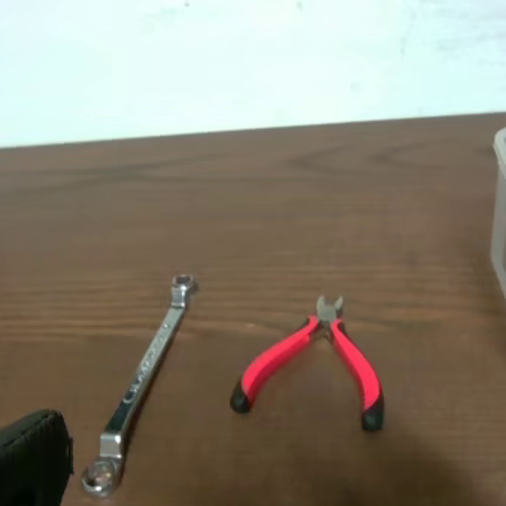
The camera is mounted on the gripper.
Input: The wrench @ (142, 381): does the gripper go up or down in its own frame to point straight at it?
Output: To aim directly at the wrench @ (142, 381), the end effector must shift, in its own frame, down.
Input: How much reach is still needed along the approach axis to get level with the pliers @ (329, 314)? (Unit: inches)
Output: Around 8.5 inches to go.
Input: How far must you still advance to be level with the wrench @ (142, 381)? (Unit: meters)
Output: 0.168 meters forward.
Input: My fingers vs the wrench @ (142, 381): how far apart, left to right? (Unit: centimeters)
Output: I'd say 10.1 centimeters to the left.
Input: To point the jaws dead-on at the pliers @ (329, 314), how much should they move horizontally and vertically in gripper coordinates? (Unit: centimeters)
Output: It's 1.6 centimeters to the right and 10.2 centimeters down in the gripper's frame.
